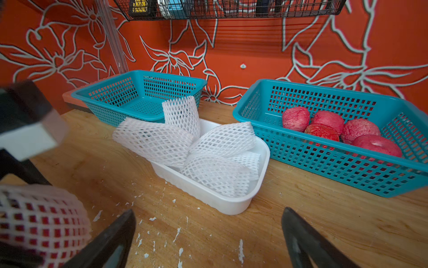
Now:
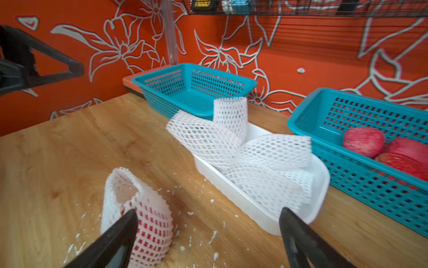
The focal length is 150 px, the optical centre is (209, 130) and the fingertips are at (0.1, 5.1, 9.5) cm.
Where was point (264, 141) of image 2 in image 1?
[214, 133]
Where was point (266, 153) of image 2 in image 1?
[216, 144]
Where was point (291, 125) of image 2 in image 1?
[236, 115]
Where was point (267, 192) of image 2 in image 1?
[219, 177]
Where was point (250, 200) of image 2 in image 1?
[206, 190]
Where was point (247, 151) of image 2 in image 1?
[200, 146]
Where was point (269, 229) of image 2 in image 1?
[227, 211]
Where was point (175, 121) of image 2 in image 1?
[121, 129]
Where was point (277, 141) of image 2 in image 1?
[224, 130]
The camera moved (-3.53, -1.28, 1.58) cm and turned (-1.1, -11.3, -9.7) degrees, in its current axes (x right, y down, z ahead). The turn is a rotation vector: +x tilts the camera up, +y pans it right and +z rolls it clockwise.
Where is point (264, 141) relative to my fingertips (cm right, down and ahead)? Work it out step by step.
Same point in image 1: (214, 133)
Lens distortion: small
Corrected for the turn = (214, 133) rotated by (1.1, 11.3, 9.7) degrees = (244, 134)
Parallax in x = 244 - 264 = -20 px
Pixels from centre = 244 - 209 = 35 px
Depth = (focal length · move right - pixels from centre · move ahead) / parallax = (150 · (-3.53) - 35 · 1.58) / (-20) = (-529.5 - 55.3) / (-20) = -584.8 / (-20) = 29.2 cm
Right of the camera ≈ 10.8 cm
Down from the camera ≈ 2.0 cm
Offset = (right, down, depth) - fingertips = (10.8, 2.0, 29.2) - (0.1, 5.1, 9.5) = (10.7, -3.1, 19.7) cm
If I closed now, would that point be between the fingertips? no
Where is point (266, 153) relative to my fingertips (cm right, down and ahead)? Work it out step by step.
Same point in image 1: (216, 144)
Lens distortion: small
Corrected for the turn = (216, 144) rotated by (1.1, 11.3, 9.7) degrees = (244, 145)
Parallax in x = 244 - 266 = -22 px
Pixels from centre = 244 - 209 = 35 px
Depth = (focal length · move right - pixels from centre · move ahead) / parallax = (150 · (-3.53) - 35 · 1.58) / (-22) = (-529.5 - 55.3) / (-22) = -584.8 / (-22) = 26.6 cm
Right of the camera ≈ 10.1 cm
Down from the camera ≈ 3.9 cm
Offset = (right, down, depth) - fingertips = (10.1, 3.9, 26.6) - (0.1, 5.1, 9.5) = (10.0, -1.2, 17.1) cm
If I closed now, would that point be between the fingertips? no
